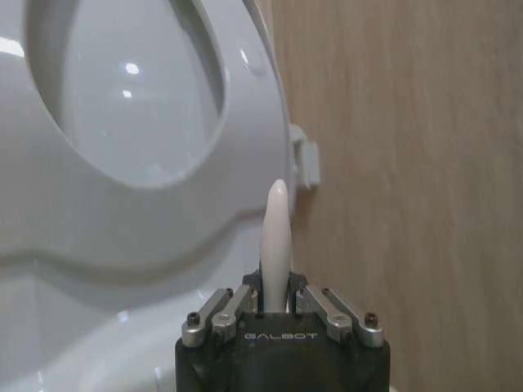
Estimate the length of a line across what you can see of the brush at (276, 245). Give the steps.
Real span ~ 2.1 cm
Edges: (261, 245), (291, 245)
Apparent span = 291 - 261 = 30 px
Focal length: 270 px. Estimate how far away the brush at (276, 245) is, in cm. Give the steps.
Distance from the camera = focal length * real span / apparent span = 270 * 2.1 / 30 = 18.9 cm
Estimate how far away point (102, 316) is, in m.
0.299
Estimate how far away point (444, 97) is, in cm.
48.6
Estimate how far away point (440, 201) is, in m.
0.501
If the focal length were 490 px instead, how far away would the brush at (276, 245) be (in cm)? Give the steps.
Distance from the camera = focal length * real span / apparent span = 490 * 2.1 / 30 = 34.3 cm
